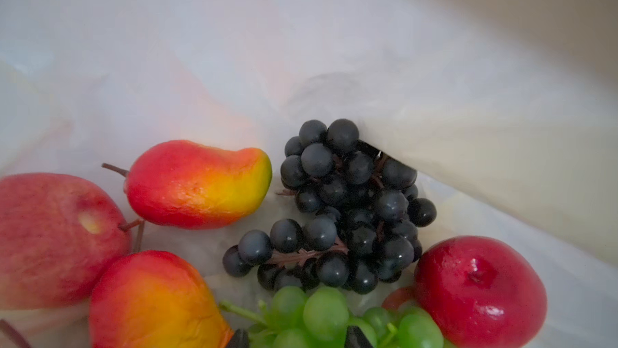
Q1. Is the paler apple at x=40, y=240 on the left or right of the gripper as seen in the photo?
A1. left

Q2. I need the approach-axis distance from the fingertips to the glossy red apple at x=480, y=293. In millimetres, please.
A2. 20 millimetres

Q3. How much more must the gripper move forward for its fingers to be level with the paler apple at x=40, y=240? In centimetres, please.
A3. 1.8 centimetres

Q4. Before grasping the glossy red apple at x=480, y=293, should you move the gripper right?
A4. yes

